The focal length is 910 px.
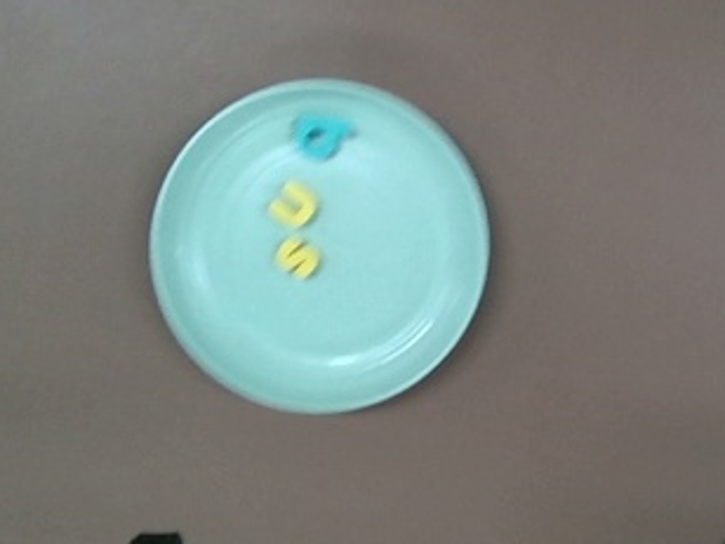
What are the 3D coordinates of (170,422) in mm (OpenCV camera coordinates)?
(-118, 94, 606)

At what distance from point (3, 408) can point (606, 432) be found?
0.379m

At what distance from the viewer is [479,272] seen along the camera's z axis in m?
0.550

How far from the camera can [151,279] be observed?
599mm

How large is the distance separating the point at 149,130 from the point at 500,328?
0.250 m

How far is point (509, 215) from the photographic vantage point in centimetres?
56.7

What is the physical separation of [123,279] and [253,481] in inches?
5.94

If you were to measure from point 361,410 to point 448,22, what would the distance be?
0.250 meters

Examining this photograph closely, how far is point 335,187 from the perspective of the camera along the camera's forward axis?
573 mm

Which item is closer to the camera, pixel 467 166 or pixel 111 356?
pixel 467 166

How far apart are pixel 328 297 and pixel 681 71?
0.863 ft

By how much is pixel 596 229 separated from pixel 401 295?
5.10 inches

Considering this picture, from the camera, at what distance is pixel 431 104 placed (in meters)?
0.566

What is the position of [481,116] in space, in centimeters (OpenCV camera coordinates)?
(7.4, -9.7, 56.3)

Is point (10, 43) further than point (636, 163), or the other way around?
point (10, 43)

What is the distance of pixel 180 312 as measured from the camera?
57.5 cm

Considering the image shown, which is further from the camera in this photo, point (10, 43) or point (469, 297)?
point (10, 43)

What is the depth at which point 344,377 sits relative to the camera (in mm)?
577

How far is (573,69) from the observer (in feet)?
1.814

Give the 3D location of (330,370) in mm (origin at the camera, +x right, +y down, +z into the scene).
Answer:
(-18, 61, 580)

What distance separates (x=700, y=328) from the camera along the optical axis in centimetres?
55.9
